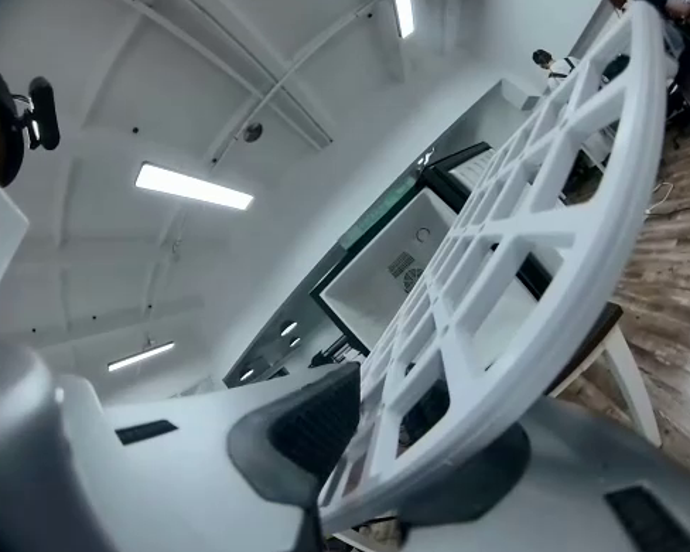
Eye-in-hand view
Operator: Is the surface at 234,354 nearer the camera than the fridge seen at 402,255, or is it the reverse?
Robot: The fridge seen at 402,255.
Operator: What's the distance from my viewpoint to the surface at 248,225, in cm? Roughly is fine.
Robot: Approx. 301 centimeters.
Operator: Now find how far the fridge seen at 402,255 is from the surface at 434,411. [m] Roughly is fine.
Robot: Approx. 0.62 meters.
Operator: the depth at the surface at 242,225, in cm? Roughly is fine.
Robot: Approx. 295 centimeters.
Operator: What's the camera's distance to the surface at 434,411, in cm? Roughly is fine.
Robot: Approx. 8 centimeters.
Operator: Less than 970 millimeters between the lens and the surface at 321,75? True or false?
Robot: False.
